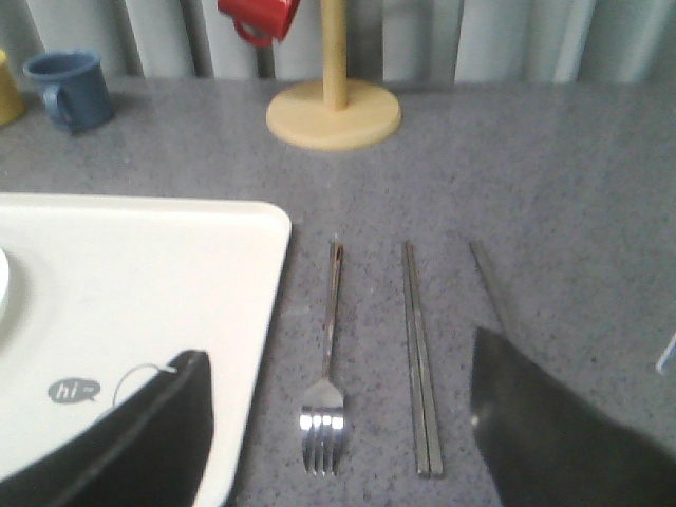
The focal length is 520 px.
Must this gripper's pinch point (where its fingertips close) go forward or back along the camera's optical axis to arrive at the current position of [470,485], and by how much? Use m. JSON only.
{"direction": "forward", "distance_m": 0.158}

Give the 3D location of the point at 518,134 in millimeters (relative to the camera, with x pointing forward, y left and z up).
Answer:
(533, -187, 109)

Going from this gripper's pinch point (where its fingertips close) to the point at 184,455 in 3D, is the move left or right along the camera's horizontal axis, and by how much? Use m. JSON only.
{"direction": "left", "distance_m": 0.031}

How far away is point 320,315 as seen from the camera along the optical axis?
362 millimetres

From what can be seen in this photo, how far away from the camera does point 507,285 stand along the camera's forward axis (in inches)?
14.89

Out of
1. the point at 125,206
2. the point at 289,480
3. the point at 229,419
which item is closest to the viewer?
the point at 289,480

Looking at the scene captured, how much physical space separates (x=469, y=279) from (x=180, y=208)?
24.5 cm

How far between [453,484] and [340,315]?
0.129 metres

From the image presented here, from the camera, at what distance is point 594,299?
367mm

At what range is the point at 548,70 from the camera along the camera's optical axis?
0.630m

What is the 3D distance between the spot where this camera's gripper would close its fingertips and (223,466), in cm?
19.6

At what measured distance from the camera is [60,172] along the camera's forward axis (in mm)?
498

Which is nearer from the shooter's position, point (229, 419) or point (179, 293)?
point (229, 419)

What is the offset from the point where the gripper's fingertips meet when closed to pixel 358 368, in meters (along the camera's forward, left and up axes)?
(0.213, -0.012, -0.048)

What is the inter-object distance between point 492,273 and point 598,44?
0.396 meters

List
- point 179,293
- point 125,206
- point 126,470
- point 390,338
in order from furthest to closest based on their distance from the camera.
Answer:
point 125,206 > point 179,293 > point 390,338 > point 126,470

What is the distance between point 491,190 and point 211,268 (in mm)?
251

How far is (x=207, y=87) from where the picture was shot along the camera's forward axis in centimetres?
63.6

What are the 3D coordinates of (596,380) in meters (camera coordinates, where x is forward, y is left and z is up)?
(0.319, -0.159, -0.085)

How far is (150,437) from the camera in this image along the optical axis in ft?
0.271

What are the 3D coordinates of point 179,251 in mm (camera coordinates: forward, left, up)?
(411, 123, -8)

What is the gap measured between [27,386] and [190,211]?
179 millimetres

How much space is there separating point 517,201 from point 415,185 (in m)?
0.088

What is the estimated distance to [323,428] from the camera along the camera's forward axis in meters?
0.298

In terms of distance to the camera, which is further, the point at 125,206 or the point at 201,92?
the point at 201,92

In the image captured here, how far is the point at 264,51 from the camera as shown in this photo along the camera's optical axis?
654mm

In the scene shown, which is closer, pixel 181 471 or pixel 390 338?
pixel 181 471
